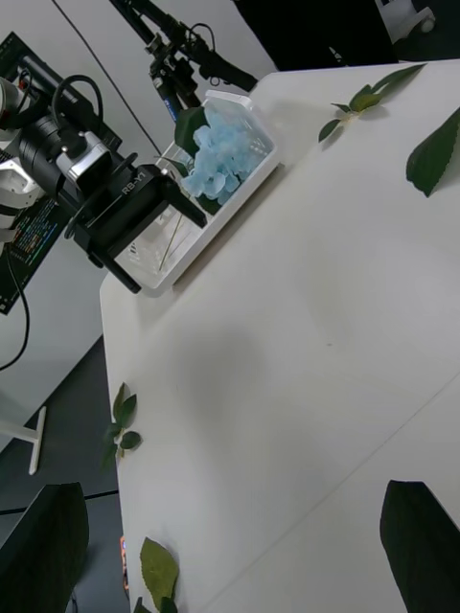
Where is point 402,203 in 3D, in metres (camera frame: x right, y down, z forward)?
(0.197, -0.116, 0.416)

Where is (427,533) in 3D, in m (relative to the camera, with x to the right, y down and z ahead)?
(0.042, 0.046, 0.077)

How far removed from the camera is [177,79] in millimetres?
983

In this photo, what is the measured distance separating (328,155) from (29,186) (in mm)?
415

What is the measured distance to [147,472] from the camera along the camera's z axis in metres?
0.507

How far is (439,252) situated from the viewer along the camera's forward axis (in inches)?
13.94

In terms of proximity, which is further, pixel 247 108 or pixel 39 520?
pixel 247 108

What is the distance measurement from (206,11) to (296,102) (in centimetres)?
173.4

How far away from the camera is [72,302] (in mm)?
2641

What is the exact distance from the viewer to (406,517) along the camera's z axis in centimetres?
8.4

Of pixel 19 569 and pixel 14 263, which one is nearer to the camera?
pixel 19 569

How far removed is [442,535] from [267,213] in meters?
0.573

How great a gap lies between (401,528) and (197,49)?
107.2 centimetres

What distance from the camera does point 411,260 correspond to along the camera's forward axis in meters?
0.372

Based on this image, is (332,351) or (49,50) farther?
(49,50)

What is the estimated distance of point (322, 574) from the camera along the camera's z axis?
290 millimetres

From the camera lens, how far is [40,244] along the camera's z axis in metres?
1.873

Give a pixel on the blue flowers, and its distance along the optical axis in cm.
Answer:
[218, 158], 63.6 cm
